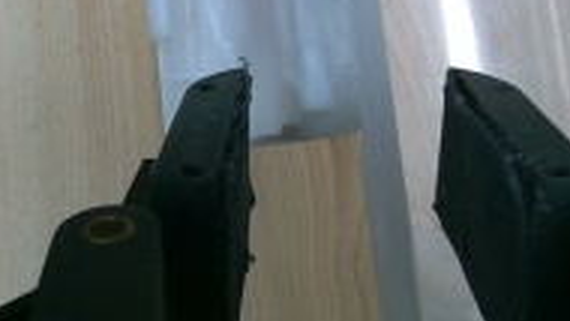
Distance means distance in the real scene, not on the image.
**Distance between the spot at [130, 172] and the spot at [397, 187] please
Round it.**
11 cm.

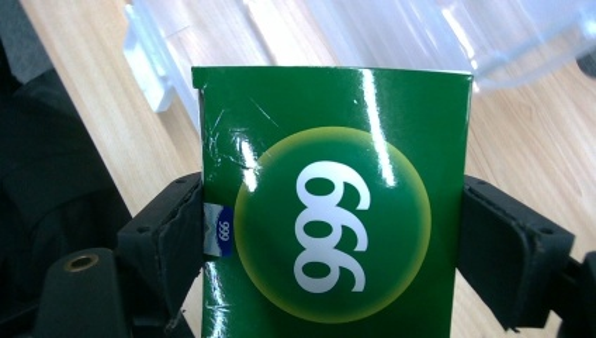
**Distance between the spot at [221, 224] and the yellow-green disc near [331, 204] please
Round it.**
3 cm.

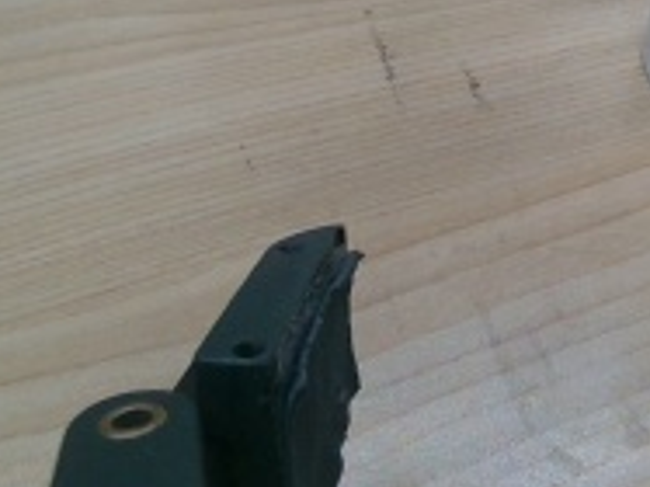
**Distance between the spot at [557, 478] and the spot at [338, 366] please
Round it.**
8 cm.

